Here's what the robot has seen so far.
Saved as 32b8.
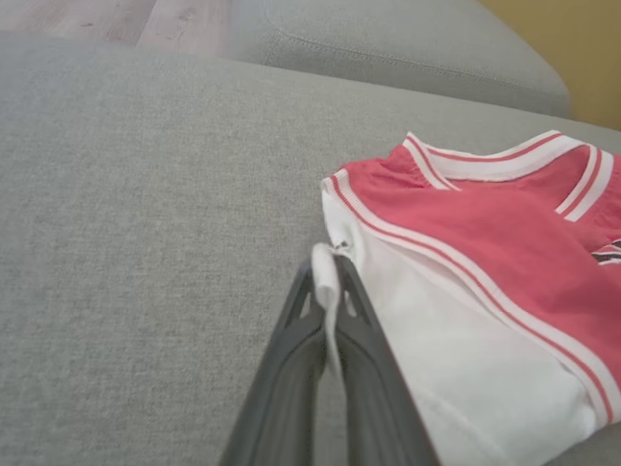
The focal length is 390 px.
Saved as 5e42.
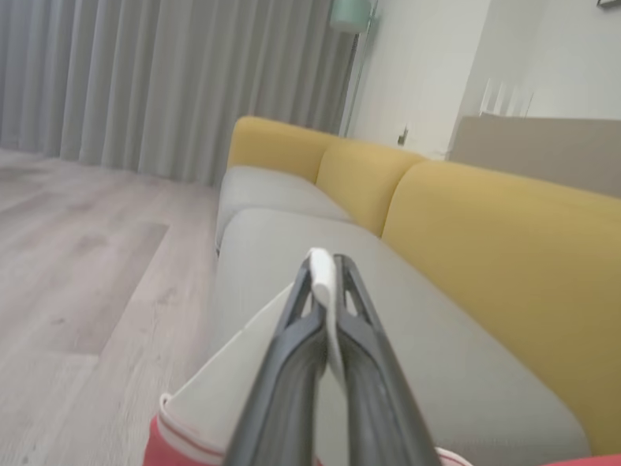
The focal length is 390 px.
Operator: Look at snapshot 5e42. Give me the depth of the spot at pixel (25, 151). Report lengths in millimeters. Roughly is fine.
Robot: Approx. 3190 mm
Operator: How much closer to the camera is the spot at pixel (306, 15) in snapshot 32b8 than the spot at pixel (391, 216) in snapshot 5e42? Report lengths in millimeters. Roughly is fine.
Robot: 977 mm
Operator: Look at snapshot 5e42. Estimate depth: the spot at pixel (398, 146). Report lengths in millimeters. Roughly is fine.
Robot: Approx. 2280 mm
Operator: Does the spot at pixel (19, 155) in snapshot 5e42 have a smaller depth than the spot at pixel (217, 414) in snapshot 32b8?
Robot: No
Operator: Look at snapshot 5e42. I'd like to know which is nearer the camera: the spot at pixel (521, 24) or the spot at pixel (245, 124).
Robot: The spot at pixel (521, 24)
